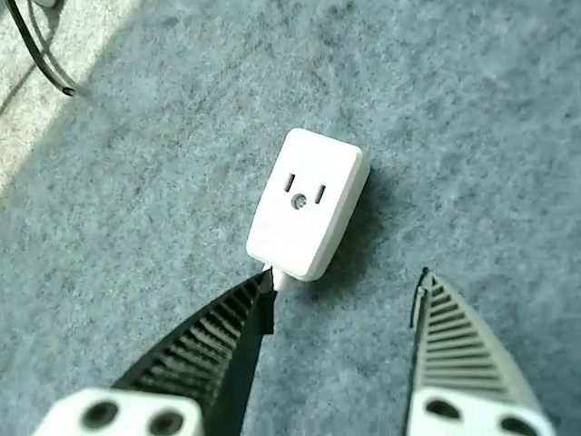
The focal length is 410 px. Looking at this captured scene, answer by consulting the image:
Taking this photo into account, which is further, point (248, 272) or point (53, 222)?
point (53, 222)

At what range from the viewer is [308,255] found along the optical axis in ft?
0.459

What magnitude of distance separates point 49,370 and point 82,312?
0.116 feet

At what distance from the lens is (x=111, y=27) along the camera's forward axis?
0.205 meters

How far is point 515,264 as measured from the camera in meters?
0.136

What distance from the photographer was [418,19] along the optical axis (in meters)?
0.151

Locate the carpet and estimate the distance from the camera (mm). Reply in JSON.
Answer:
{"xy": [472, 108], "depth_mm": 143}

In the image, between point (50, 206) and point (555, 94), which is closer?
point (555, 94)

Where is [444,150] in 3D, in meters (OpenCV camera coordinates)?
(0.054, -0.024, 0.146)

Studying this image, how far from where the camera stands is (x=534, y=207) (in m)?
0.135

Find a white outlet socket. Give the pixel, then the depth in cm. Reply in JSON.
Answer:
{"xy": [306, 203], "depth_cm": 14.2}

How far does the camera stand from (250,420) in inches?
6.51

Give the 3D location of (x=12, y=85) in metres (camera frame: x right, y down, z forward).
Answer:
(-0.156, -0.074, 0.229)

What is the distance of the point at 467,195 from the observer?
142 mm

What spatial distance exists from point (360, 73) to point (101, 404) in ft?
0.449

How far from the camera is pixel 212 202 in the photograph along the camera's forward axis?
0.177m

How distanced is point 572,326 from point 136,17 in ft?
0.725

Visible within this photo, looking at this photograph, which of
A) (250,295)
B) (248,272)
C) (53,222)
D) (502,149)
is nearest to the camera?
(250,295)

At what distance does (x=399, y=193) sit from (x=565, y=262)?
0.185ft
